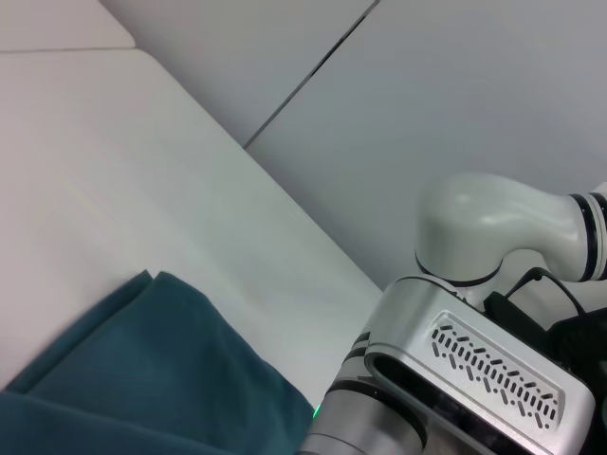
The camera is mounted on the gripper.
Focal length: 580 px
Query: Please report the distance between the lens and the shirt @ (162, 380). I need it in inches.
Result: 16 in
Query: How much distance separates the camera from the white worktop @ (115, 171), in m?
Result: 0.56 m
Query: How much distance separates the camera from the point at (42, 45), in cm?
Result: 62 cm
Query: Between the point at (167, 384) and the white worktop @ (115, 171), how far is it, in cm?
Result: 24 cm
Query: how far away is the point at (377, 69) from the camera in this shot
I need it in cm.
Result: 78 cm
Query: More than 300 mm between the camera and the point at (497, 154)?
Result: yes
